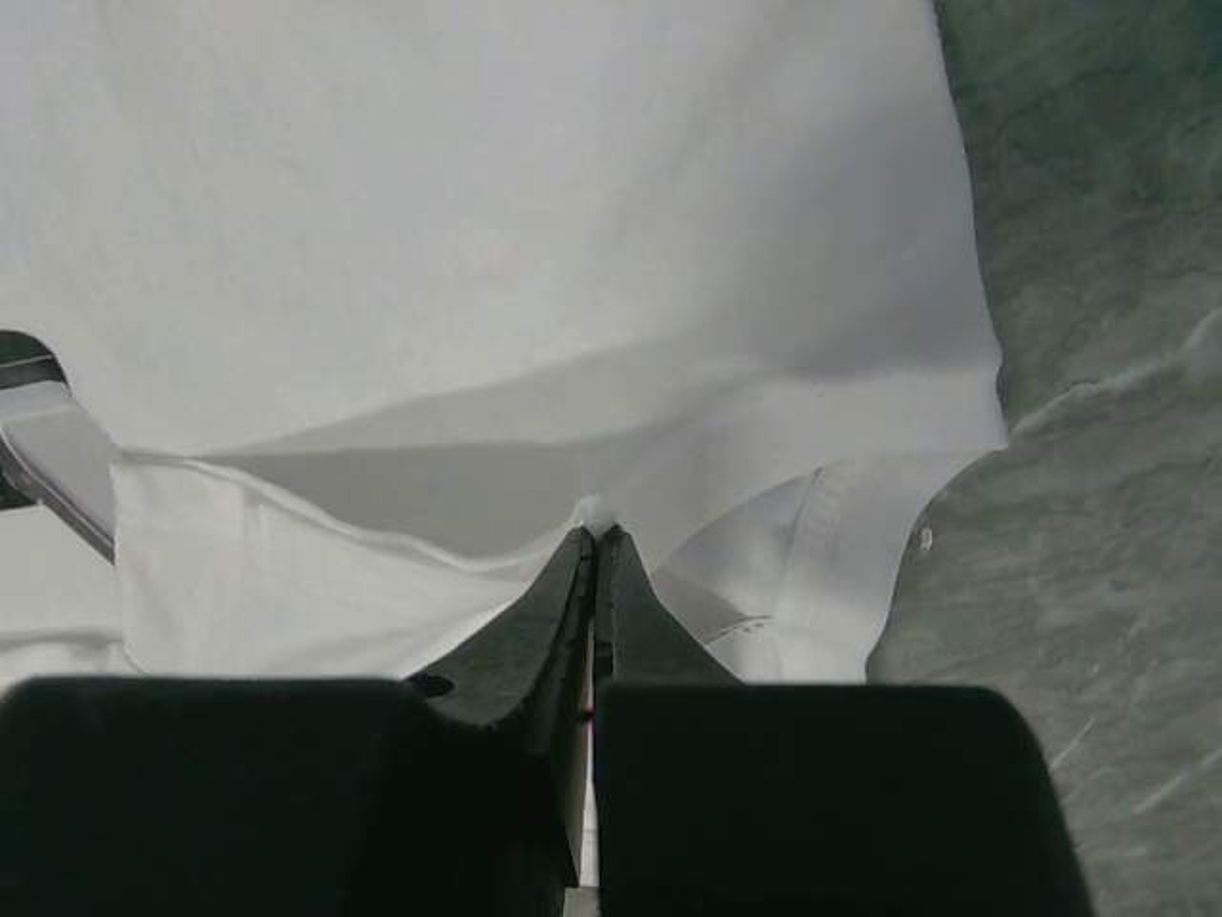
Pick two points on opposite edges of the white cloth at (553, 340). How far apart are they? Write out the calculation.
Real span ≈ 23.5 cm
Opposite edges: (44, 340), (993, 340)
Apparent span = 993 − 44 = 949 px
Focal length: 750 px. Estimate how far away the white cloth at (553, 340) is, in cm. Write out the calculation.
Depth = focal length × real span ÷ apparent span = 750 × 23.5 ÷ 949 = 18.6 cm
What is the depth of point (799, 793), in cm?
3.1
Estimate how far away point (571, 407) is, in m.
0.195
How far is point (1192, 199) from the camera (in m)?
0.163
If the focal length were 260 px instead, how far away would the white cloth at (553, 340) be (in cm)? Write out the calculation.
Depth = focal length × real span ÷ apparent span = 260 × 23.5 ÷ 949 = 6.4 cm
